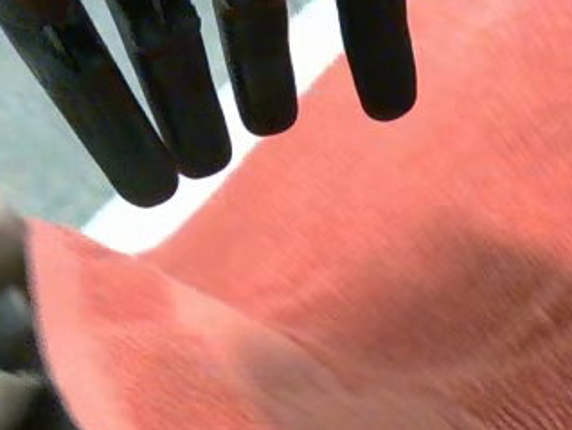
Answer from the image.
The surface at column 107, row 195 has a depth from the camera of 64.1 centimetres.
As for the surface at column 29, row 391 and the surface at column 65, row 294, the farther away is the surface at column 65, row 294.
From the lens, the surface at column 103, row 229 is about 58.8 centimetres away.
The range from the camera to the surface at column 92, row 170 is 63.3 centimetres.
